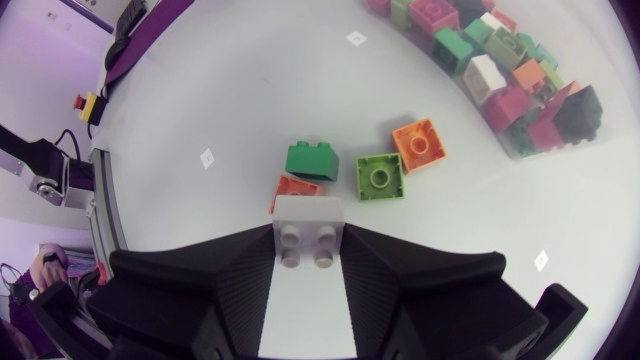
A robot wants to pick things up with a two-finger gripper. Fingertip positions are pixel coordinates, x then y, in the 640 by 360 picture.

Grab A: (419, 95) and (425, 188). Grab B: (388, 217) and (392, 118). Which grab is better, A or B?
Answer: B

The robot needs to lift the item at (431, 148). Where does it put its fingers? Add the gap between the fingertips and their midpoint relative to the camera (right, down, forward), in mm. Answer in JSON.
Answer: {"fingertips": [[372, 135], [421, 198]], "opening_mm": 61, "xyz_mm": [64, -2, 162]}

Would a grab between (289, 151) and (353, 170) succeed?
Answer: Yes

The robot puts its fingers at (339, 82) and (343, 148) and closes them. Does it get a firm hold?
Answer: No

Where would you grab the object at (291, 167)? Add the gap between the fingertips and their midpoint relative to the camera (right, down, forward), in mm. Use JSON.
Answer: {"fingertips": [[313, 192], [321, 136]], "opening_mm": 46, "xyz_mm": [5, -3, 178]}

